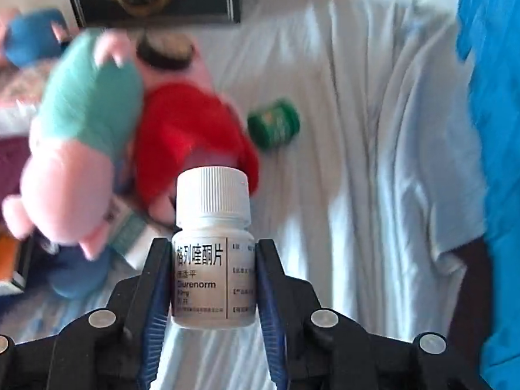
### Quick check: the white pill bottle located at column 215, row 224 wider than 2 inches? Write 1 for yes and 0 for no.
0

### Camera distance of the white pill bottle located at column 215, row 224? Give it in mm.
About 114 millimetres from the camera.

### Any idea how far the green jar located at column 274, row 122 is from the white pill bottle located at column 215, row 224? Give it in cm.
25.8 centimetres or so.

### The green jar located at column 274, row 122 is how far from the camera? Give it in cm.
Approximately 35.9 centimetres.

